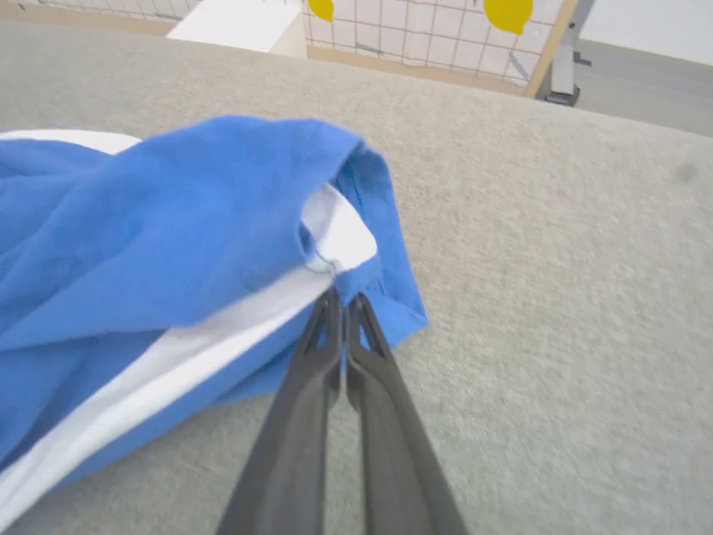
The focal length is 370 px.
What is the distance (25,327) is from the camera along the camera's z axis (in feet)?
0.368

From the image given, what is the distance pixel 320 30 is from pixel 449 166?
2.219 ft

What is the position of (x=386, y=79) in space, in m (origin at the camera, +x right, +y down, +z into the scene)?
(0.021, -0.134, 0.262)

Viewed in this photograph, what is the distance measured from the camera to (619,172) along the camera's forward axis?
0.707 ft

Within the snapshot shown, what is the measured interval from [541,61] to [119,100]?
67.8 cm

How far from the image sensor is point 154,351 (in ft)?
0.401

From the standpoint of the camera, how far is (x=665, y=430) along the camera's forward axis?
0.476 feet

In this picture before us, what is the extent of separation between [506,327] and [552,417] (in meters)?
0.038

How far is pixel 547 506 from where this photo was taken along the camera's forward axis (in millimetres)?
131

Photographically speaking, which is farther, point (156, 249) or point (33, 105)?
point (33, 105)

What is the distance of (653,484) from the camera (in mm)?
136

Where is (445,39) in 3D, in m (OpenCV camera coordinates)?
(0.160, -0.411, 0.668)

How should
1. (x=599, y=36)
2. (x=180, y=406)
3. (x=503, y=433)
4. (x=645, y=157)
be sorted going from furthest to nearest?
(x=599, y=36)
(x=645, y=157)
(x=503, y=433)
(x=180, y=406)

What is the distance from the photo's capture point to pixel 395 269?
150mm

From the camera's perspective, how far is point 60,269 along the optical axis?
0.119 metres

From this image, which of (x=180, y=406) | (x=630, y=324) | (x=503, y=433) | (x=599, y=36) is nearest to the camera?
(x=180, y=406)

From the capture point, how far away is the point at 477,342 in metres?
0.159

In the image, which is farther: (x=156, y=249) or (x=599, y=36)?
(x=599, y=36)

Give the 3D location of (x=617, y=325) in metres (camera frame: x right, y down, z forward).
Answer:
(0.113, 0.025, 0.166)

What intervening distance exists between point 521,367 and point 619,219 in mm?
104

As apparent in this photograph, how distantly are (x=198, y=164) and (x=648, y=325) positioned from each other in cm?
19.5

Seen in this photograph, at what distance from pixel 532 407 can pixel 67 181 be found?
0.697ft

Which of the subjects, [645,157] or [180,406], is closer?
[180,406]
